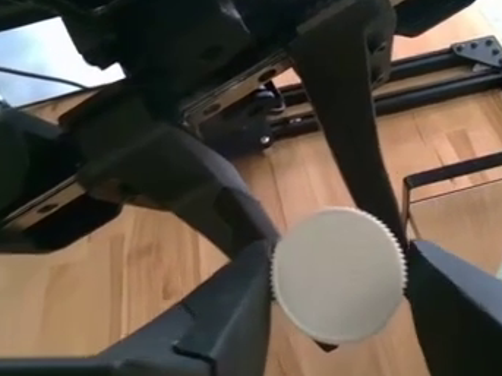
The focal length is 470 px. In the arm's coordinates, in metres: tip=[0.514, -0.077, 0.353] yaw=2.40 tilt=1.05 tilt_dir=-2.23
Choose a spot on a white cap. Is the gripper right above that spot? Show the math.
White cap: pixel (337, 277)
Going straight down, the gripper lands at: (347, 257)
Error right in the image ≈ -0.002 m
Error up in the image ≈ -0.008 m
Image right, in the arm's axes = (cos(yaw), sin(yaw)) = (cos(2.40), sin(2.40)) = (-0.737, 0.675)
Image up, in the arm's axes = (-sin(yaw), cos(yaw)) = (-0.675, -0.737)
Move = error right × image right + error up × image up = -0.002 × (-0.737, 0.675) + (-0.008) × (-0.675, -0.737) = (0.007, 0.005) m
Target = tip + move = (0.514, -0.077) + (0.007, 0.005) = (0.521, -0.072) m
Distance to move = √(0.007² + 0.005²) = 0.009 m
Lined up (within 0.02 m)? 0.009 < 0.02, so yes
